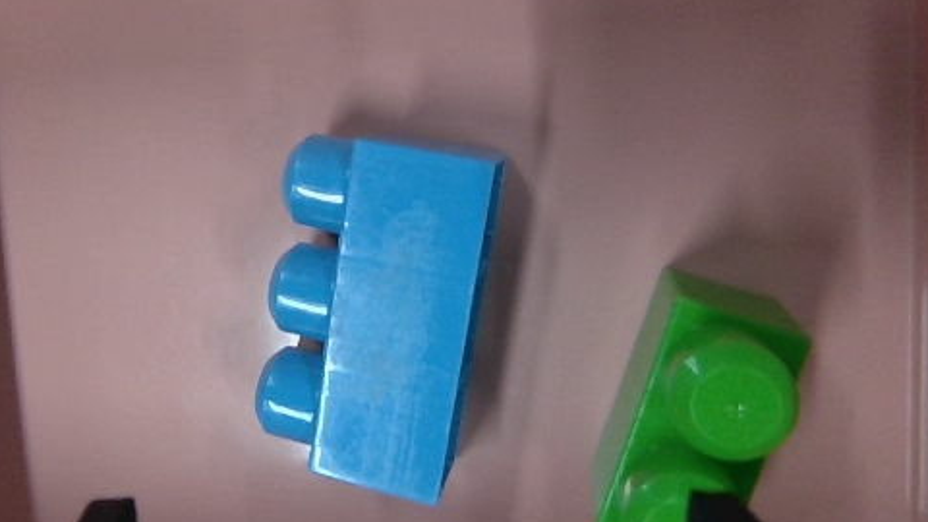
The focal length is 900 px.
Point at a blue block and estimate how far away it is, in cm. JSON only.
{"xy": [389, 298], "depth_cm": 23.9}
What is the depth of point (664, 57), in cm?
24.4
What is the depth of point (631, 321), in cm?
25.5
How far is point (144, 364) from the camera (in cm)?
30.3
